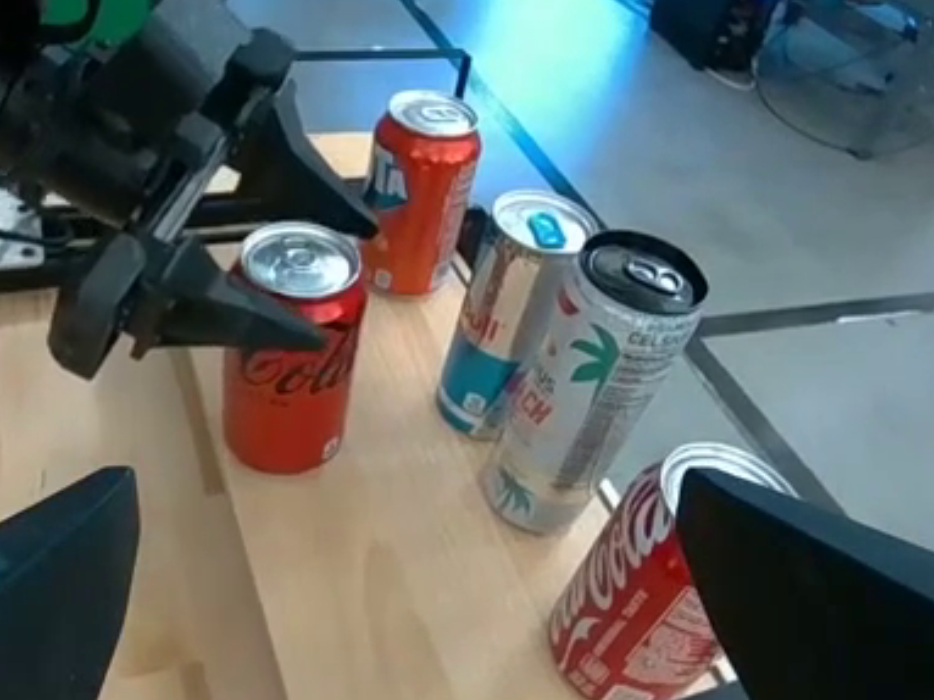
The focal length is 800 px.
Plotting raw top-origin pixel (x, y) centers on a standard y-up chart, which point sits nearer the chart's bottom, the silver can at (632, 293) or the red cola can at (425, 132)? the red cola can
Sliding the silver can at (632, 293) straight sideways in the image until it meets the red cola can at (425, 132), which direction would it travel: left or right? left
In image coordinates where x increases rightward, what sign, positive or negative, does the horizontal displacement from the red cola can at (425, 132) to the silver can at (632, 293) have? positive
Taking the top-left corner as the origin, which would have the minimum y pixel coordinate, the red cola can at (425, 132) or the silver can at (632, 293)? the red cola can
